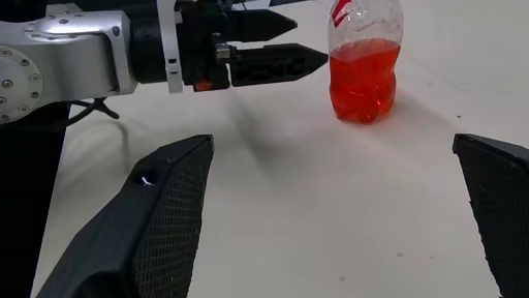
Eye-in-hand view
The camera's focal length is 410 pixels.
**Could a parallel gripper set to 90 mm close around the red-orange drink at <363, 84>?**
yes

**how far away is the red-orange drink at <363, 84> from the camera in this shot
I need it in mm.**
approx. 348 mm

